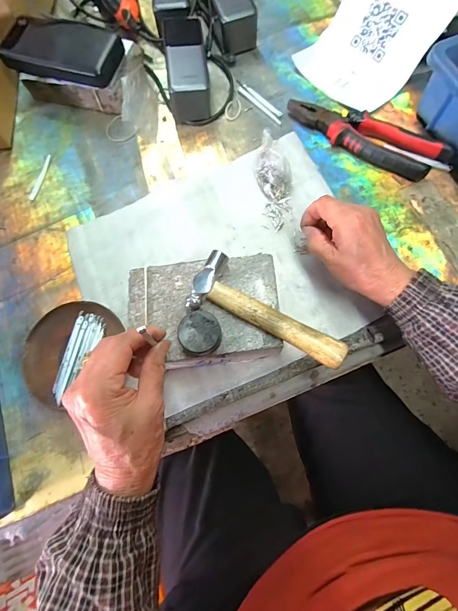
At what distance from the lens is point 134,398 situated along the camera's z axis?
23.8 centimetres

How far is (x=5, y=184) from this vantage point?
44.4 centimetres

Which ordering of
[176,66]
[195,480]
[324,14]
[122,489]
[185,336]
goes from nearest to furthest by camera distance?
1. [122,489]
2. [185,336]
3. [195,480]
4. [176,66]
5. [324,14]

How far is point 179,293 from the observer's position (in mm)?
320

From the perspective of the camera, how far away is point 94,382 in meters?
0.22

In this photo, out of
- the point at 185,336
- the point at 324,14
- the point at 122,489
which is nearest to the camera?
the point at 122,489

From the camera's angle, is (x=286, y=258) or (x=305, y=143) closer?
(x=286, y=258)

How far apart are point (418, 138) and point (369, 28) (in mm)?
190

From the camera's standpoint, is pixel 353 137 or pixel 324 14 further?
pixel 324 14

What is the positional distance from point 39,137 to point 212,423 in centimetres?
45.8

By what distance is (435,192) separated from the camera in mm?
408

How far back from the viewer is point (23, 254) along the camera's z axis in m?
0.41

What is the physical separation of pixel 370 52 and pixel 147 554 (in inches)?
25.23

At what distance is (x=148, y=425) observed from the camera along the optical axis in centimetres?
23.7

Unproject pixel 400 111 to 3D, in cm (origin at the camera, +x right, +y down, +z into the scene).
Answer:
(23.6, -26.7, 44.5)

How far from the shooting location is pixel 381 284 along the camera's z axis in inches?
11.85

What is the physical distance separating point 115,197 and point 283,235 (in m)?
0.23

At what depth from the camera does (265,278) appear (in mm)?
319

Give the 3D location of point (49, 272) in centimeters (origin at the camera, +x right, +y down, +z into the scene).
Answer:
(-22.5, -4.2, 40.6)

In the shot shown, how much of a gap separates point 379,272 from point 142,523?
0.927 ft

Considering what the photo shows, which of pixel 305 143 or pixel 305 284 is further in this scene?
pixel 305 143

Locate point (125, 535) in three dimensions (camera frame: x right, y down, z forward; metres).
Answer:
(-0.071, 0.157, 0.221)

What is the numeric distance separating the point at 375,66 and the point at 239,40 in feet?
0.66
